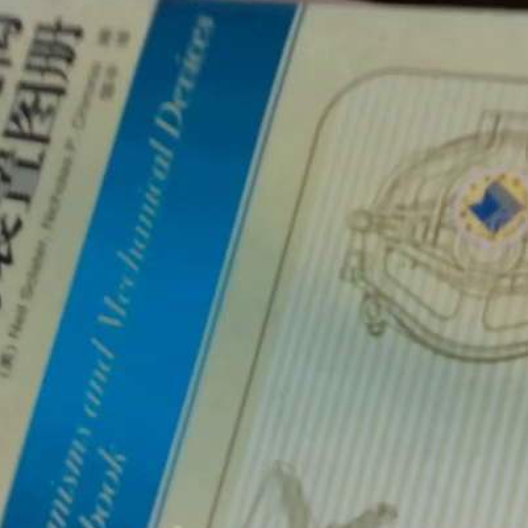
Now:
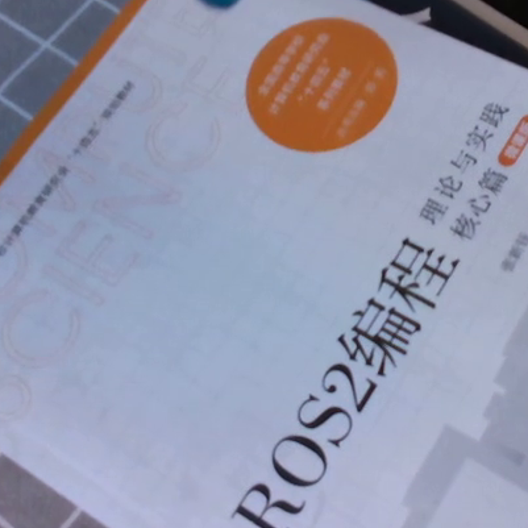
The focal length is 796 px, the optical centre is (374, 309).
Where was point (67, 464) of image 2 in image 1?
out of view
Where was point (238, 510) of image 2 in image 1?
out of view
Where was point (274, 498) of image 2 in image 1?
out of view
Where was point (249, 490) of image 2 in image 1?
out of view
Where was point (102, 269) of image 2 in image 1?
out of view
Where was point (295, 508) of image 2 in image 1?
out of view
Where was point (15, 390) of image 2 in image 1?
out of view
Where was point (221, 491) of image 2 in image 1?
out of view
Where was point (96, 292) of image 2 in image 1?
out of view
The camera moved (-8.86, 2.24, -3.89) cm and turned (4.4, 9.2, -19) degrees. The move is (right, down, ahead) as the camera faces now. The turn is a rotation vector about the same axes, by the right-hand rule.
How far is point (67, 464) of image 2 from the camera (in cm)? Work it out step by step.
Match in image 1: out of view, so can't triangulate
Estimated depth ~ 23.5 cm
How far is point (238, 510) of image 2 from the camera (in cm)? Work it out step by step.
Match in image 1: out of view, so can't triangulate
Estimated depth ~ 22.3 cm
